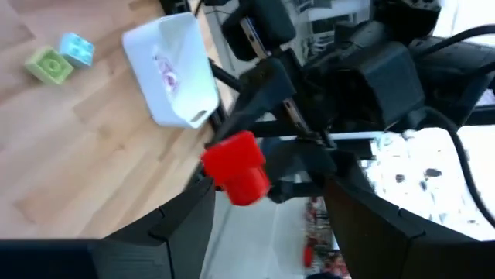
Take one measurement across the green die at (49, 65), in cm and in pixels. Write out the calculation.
True size ≈ 3.6 cm
Opposite edges: (38, 78), (59, 55)
Apparent size = √((59 − 38)² + (78 − 55)²) = 31 px
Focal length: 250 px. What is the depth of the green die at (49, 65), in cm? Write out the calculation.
Depth = focal length × true size ÷ apparent size = 250 × 3.6 ÷ 31 = 29.0 cm
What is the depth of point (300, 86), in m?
0.20
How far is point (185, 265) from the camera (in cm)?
6.9
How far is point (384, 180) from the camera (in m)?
4.35
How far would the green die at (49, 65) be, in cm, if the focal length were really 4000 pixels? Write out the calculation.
Depth = focal length × true size ÷ apparent size = 4000 × 3.6 ÷ 31 = 464.5 cm
